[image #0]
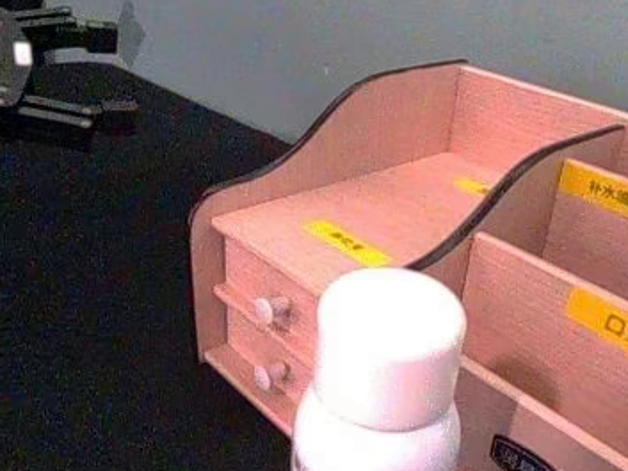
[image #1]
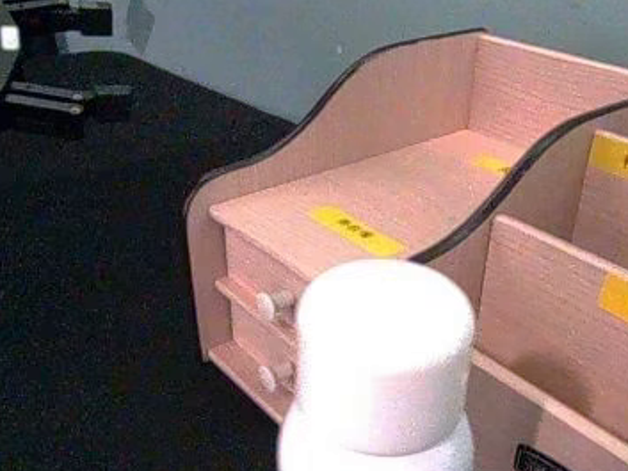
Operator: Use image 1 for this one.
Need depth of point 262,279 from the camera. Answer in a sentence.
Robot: I'd estimate 30.3 centimetres.
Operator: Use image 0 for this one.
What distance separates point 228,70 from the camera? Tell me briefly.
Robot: Approximately 72.9 centimetres.
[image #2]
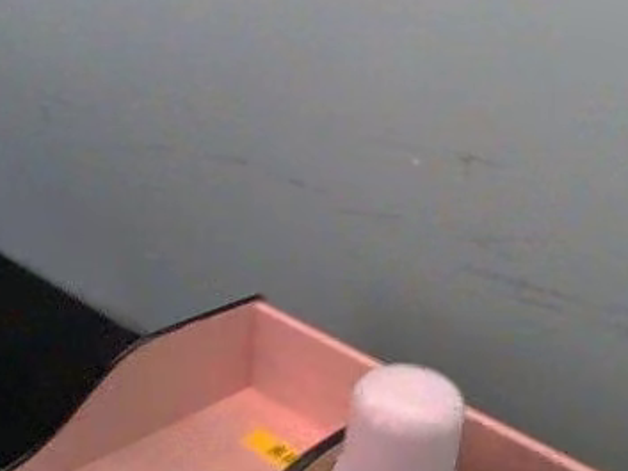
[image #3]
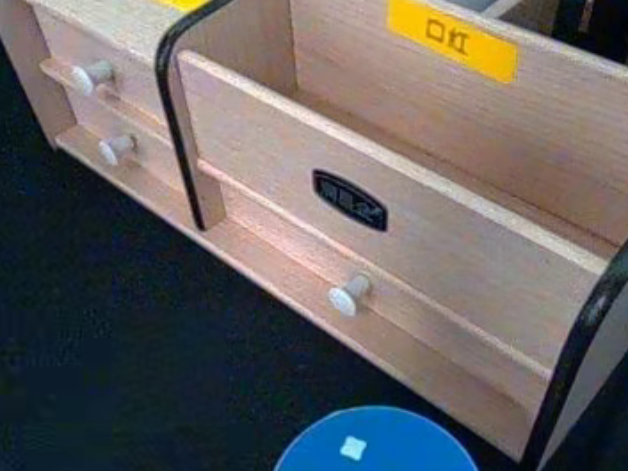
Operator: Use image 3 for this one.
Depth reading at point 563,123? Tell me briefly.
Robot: Roughly 21.9 centimetres from the viewpoint.
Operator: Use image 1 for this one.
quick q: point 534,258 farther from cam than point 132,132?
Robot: no
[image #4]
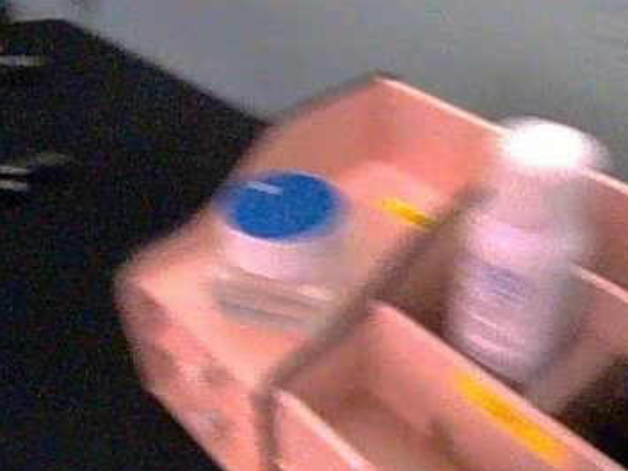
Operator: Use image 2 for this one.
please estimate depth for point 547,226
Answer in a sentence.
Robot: It's roughly 35.2 centimetres from the lens.
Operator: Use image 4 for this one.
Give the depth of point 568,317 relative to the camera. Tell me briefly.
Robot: About 27.8 centimetres from the camera.
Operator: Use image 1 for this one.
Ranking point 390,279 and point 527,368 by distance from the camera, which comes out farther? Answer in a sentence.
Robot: That would be point 527,368.
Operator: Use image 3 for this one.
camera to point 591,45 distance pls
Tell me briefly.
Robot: Estimated at 22.1 centimetres.
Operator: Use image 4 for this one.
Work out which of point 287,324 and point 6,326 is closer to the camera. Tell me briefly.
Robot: Point 287,324, by the look of it.
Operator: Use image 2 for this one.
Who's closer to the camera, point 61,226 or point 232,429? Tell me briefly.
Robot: Point 232,429, by the look of it.
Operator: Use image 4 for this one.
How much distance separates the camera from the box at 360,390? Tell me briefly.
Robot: 33.0 centimetres, roughly.
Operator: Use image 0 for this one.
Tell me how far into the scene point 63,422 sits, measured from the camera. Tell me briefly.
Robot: Estimated at 32.7 centimetres.
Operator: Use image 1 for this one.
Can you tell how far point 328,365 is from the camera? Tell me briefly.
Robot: About 11.7 centimetres from the camera.
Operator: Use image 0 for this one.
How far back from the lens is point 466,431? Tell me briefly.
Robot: Estimated at 23.9 centimetres.
